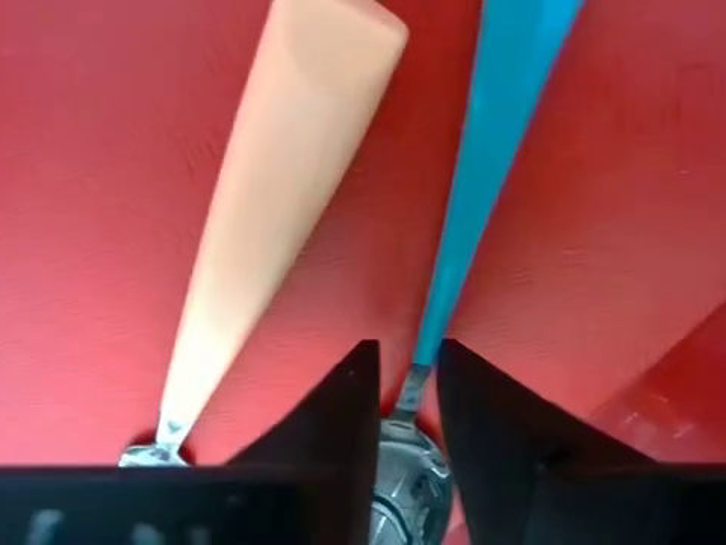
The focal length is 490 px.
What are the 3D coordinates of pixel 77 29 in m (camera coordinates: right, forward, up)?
(-0.050, 0.087, 0.043)

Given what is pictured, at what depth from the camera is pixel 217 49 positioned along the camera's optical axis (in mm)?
84

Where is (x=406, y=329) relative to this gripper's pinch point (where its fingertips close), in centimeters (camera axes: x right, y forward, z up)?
(-0.2, 0.5, 0.7)

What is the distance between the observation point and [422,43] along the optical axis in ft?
0.247

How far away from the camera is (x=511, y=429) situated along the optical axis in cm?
6.4

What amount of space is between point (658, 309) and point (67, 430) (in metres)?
0.179

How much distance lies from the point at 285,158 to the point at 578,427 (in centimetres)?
5.9

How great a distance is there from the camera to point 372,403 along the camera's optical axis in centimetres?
7.2

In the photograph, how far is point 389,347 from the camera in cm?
11.8

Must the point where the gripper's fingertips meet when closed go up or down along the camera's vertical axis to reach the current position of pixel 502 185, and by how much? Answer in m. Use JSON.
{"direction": "up", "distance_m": 0.036}

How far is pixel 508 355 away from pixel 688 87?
0.065 meters

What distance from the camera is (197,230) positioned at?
4.26 inches

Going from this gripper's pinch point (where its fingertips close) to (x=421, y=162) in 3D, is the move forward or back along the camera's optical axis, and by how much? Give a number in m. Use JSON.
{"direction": "back", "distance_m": 0.021}

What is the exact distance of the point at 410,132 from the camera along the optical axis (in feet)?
0.277

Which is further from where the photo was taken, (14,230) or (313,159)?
(14,230)

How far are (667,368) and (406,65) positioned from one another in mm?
91

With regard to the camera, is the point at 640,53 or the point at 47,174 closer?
the point at 640,53

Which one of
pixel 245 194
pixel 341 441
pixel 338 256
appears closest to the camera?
pixel 341 441

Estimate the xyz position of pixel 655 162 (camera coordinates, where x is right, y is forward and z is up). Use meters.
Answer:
(0.049, 0.081, 0.018)

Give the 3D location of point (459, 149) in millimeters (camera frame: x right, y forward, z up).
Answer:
(17, 84, 21)

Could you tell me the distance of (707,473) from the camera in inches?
1.35

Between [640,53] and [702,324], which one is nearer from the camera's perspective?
[640,53]

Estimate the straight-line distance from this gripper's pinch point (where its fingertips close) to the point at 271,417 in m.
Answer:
0.055

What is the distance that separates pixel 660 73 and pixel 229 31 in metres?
0.070

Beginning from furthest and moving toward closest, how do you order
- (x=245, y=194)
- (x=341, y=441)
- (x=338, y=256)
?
(x=338, y=256) → (x=245, y=194) → (x=341, y=441)

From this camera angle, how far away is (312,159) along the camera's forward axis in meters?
0.079

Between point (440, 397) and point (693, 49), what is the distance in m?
0.073
